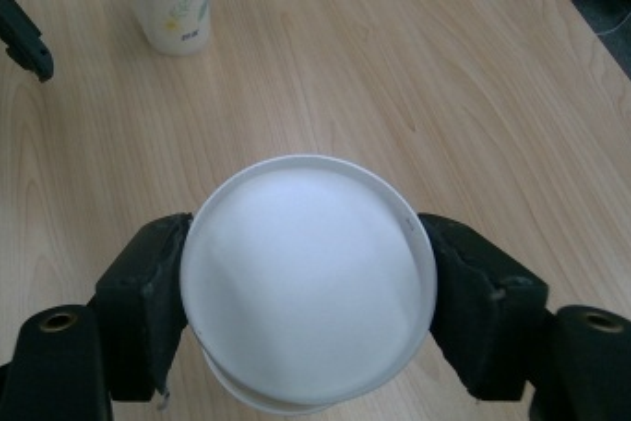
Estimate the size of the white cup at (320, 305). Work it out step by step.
Physical size ≈ 5.1 cm
Endpoints: (254, 165), (362, 394)
Size in the image = √((362 - 254)² + (394 - 165)²) = 253 px
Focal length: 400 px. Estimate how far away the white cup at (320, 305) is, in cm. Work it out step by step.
Distance from the camera = focal length × physical size / size in the image = 400 × 5.1 / 253 = 8.1 cm
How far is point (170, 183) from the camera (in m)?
0.29
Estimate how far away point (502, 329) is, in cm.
6.7
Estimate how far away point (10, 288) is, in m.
0.26
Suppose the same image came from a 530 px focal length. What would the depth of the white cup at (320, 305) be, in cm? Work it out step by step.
Distance from the camera = focal length × physical size / size in the image = 530 × 5.1 / 253 = 10.7 cm
